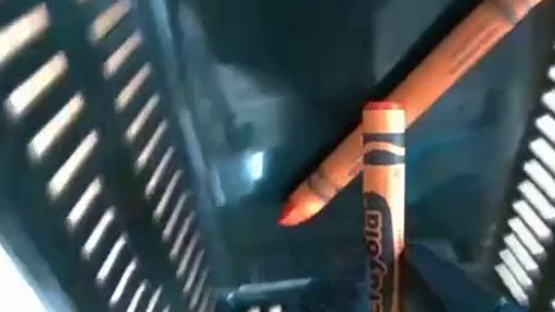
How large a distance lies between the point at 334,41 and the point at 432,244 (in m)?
0.076

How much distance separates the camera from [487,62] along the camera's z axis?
0.363 ft

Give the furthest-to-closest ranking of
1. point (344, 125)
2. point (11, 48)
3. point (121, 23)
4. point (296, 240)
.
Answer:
1. point (296, 240)
2. point (344, 125)
3. point (121, 23)
4. point (11, 48)

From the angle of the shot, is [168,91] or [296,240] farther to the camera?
[296,240]

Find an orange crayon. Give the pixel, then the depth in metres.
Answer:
(380, 208), 0.098 metres

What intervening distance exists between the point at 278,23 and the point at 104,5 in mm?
34

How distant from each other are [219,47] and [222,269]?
0.232 feet

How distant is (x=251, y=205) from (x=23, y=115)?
7.4 cm

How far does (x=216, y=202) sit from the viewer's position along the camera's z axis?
136 mm

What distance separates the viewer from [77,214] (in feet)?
0.271

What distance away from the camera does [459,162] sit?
0.128 metres

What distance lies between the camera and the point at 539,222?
12.0 centimetres

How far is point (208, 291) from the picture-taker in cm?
14.2

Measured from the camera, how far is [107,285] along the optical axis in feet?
0.300

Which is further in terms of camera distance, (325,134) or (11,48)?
(325,134)

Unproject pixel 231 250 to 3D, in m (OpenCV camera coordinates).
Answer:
(-0.013, 0.028, 0.148)

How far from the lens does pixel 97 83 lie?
0.087m

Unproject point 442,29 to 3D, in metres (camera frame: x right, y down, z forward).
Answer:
(0.037, -0.028, 0.106)
